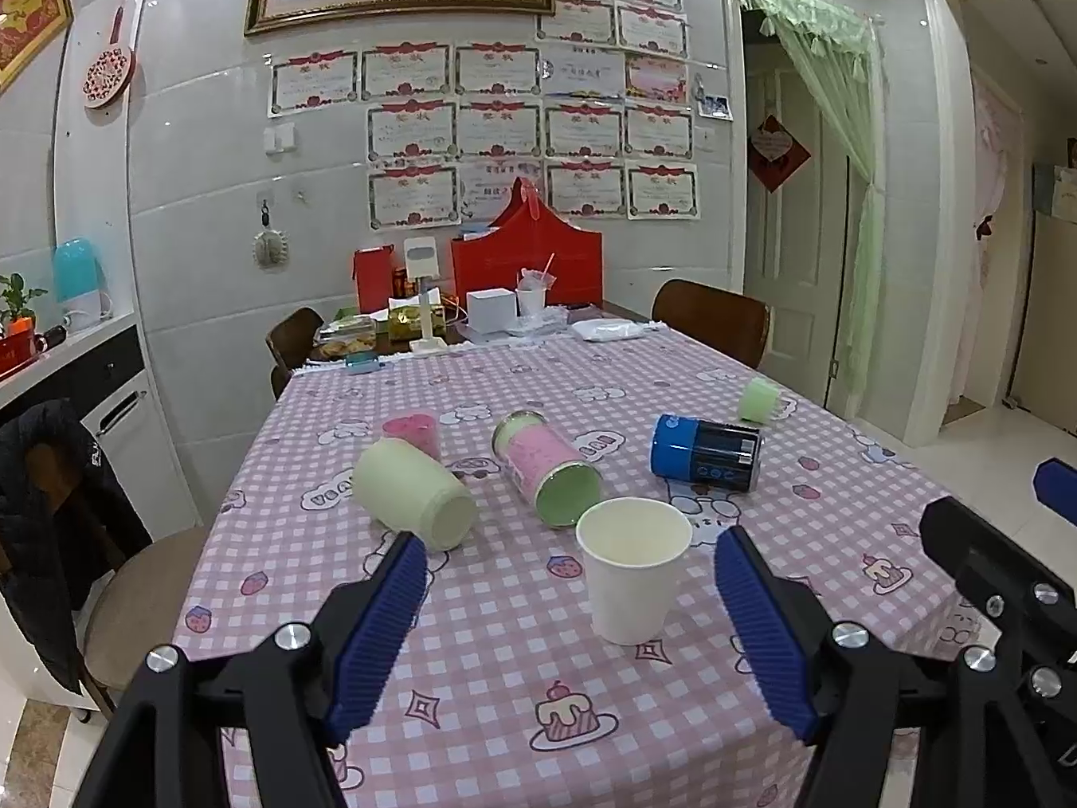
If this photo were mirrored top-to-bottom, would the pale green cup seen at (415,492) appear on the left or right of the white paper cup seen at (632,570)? Left
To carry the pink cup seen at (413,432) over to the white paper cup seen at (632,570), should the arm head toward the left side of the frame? No
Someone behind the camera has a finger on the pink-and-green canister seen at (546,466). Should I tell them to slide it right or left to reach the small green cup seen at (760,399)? Right
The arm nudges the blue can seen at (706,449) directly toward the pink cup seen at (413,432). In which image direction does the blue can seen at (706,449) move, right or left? Left
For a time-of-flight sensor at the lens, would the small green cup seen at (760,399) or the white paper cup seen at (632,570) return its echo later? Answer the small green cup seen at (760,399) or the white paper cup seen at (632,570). The small green cup
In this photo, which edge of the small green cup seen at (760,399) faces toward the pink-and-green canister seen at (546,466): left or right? Left
